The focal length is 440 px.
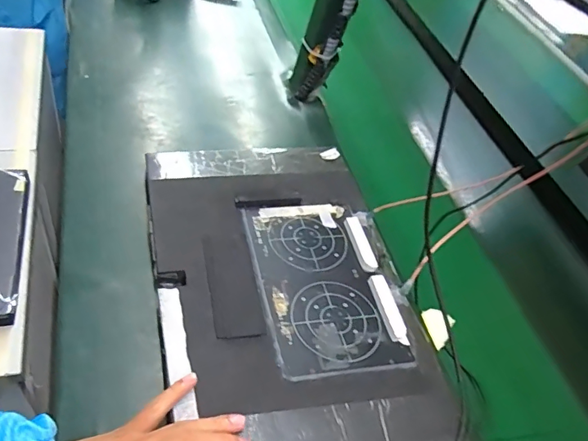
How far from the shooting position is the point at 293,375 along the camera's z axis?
40.1 cm

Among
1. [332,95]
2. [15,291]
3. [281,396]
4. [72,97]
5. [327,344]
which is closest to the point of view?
[281,396]

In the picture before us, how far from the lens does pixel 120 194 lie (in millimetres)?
517

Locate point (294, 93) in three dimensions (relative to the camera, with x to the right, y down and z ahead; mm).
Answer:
(-6, -194, 720)

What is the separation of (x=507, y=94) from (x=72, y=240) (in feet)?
3.972

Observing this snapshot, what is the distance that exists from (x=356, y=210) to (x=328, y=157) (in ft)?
0.300

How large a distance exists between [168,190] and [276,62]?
1.187 ft

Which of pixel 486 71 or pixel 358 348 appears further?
pixel 486 71

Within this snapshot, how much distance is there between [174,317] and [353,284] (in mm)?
191

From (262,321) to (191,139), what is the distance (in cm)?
30.7

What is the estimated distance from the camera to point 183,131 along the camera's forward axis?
2.033ft

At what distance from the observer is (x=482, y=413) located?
1.509 feet

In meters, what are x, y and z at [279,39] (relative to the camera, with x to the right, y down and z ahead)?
(-0.033, -0.313, 0.818)

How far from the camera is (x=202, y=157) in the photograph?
1.822 ft

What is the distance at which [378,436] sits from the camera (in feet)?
1.271

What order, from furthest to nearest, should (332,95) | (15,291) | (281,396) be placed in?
1. (332,95)
2. (15,291)
3. (281,396)

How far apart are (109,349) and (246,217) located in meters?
0.208

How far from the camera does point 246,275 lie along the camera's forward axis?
18.01 inches

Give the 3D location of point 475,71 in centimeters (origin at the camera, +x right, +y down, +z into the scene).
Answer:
(46.4, -38.7, 133.2)

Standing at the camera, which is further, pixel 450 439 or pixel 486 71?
pixel 486 71

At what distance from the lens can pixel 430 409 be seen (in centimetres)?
41.3

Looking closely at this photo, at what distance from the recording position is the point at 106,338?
0.404 m

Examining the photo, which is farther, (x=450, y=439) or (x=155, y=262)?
(x=155, y=262)
